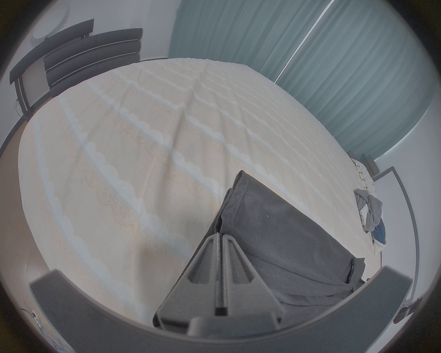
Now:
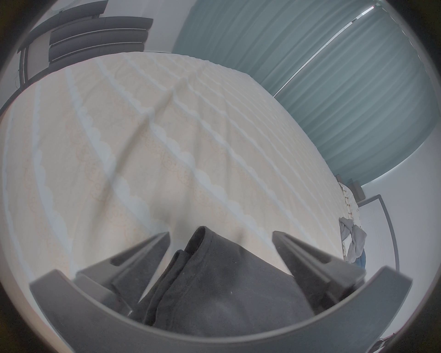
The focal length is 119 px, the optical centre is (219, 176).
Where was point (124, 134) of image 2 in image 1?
[168, 123]
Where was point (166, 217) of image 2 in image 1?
[214, 174]
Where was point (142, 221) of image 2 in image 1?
[197, 178]
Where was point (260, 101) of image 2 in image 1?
[262, 88]
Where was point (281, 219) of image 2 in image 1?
[296, 181]
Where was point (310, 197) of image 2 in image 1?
[321, 166]
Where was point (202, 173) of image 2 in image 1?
[231, 146]
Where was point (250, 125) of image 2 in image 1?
[258, 110]
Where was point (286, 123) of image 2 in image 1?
[291, 105]
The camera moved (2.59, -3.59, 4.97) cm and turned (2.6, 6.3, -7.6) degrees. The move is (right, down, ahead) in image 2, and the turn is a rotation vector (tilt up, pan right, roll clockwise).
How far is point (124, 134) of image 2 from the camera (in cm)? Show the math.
Match in image 1: (168, 123)
Lens distortion: too large to triangulate
Depth ≈ 11.2 cm
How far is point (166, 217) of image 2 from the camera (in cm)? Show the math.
Match in image 1: (214, 174)
Lens distortion: small
Without the rotation = (214, 174) rotated by (-2.6, -6.3, 7.6) degrees = (201, 178)
Shift in y = 178 - 217 = -39 px
Pixels from centre = 178 - 176 = 2 px
Depth = (focal length · move down - pixels from centre · move ahead) / shift = (119 · (-3.59) - 2 · 4.97) / (-39) = (-427.21 - 9.94) / (-39) = -437.15 / (-39) = 11.2 cm
